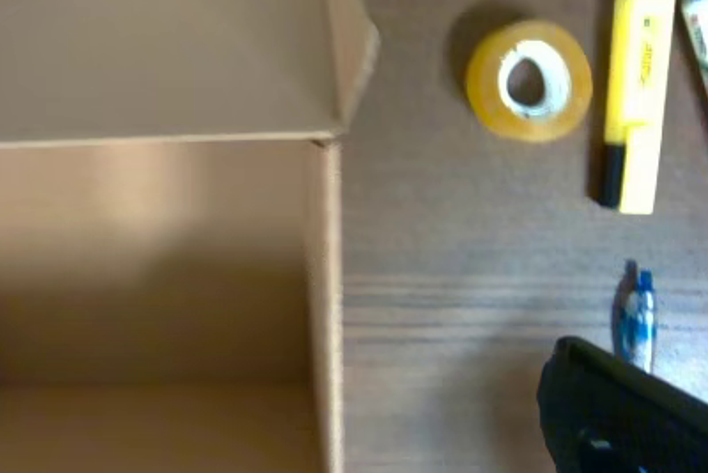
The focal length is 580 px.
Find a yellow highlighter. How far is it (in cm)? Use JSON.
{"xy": [639, 34], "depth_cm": 27.2}
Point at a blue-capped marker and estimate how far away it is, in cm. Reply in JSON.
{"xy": [636, 317], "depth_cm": 29.7}
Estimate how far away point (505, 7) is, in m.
0.286
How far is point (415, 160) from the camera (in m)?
0.294
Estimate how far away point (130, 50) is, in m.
0.219
